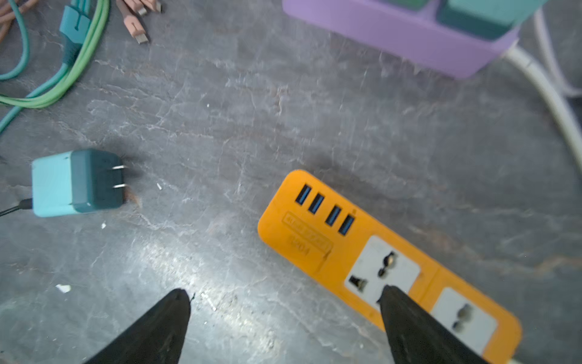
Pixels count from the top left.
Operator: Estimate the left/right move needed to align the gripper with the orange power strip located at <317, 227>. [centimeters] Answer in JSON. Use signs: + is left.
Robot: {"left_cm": -2.2}
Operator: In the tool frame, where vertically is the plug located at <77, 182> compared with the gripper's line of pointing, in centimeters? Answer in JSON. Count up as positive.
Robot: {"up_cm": 2.4}
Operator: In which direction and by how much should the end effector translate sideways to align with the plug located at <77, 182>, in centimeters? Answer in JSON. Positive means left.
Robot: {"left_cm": 13.8}
